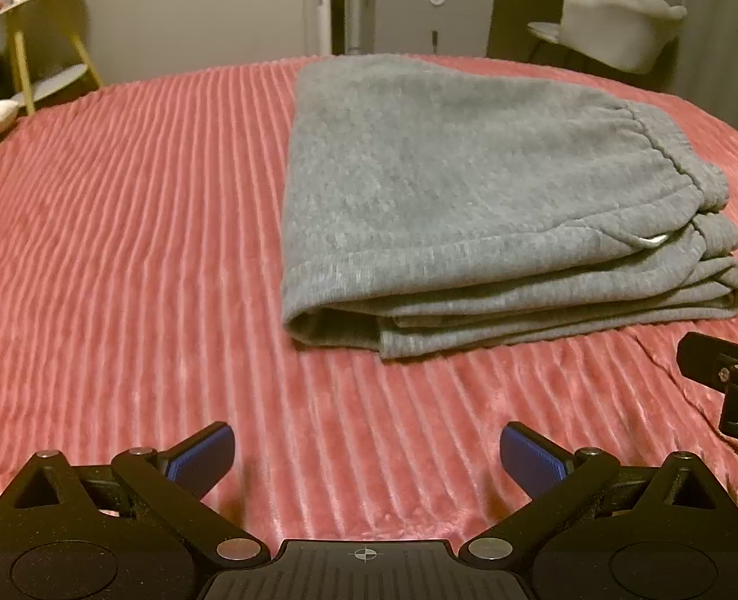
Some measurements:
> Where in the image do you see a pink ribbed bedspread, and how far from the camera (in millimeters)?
(106, 265), 249 mm
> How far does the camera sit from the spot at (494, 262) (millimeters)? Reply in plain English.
The spot at (494, 262) sits 194 mm from the camera.
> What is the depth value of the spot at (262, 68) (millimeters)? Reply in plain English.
Along the camera's viewing axis, the spot at (262, 68) is 458 mm out.
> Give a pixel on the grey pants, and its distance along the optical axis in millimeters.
(466, 196), 233 mm
